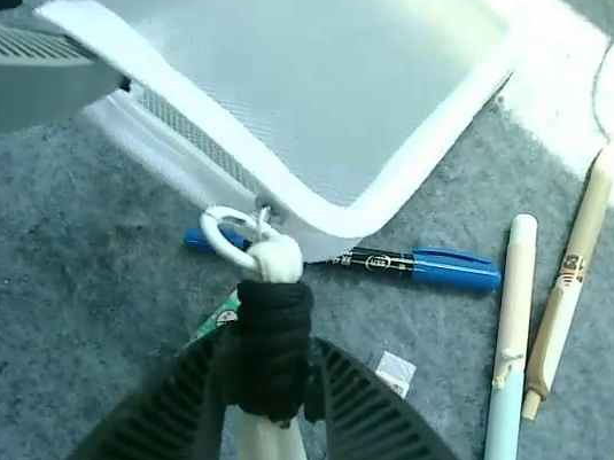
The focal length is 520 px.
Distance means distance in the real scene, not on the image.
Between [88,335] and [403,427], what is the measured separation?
0.164 meters

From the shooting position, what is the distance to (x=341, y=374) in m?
0.110

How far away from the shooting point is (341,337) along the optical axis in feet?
0.742

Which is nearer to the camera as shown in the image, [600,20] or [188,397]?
[188,397]

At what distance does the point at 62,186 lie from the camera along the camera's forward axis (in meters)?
0.232

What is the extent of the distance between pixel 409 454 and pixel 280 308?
0.141 feet

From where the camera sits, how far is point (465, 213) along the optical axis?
250 millimetres

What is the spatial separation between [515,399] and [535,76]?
16.7 cm

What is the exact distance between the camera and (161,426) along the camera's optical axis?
0.091 meters

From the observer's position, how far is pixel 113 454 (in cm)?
8.3

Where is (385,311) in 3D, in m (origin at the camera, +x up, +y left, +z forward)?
(-0.037, -0.035, 0.232)

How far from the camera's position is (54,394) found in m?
0.207

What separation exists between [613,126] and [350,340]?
17.9cm

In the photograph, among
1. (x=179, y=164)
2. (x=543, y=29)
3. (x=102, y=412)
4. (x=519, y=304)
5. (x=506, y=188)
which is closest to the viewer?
(x=179, y=164)

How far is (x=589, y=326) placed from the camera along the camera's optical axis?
240mm

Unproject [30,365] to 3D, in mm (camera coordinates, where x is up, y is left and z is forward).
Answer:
(-55, 113, 209)

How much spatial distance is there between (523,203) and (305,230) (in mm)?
144

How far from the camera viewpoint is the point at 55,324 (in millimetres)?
215

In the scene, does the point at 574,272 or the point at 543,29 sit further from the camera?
the point at 543,29

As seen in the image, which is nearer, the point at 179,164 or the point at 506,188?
the point at 179,164

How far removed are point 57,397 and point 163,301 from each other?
0.056 metres

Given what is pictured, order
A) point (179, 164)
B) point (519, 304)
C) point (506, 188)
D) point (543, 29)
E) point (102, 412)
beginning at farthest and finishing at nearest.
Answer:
1. point (543, 29)
2. point (506, 188)
3. point (519, 304)
4. point (102, 412)
5. point (179, 164)

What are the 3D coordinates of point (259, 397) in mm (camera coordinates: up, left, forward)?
(-38, 11, 117)
